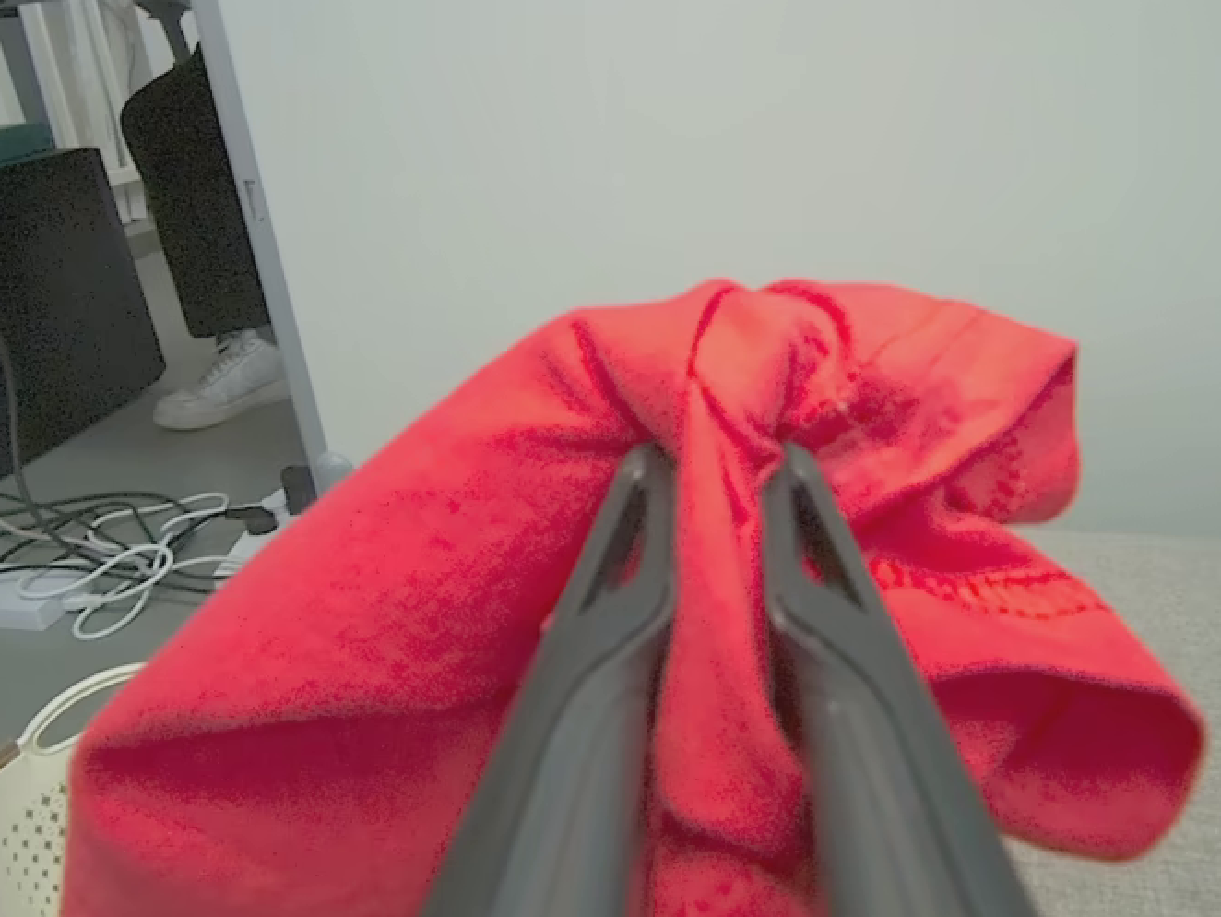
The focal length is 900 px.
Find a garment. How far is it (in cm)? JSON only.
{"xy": [174, 137], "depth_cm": 152.0}
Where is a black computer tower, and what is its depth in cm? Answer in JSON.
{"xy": [26, 214], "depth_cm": 150.9}
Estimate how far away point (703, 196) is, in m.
0.710
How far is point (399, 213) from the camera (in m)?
0.768
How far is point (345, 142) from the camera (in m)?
0.749
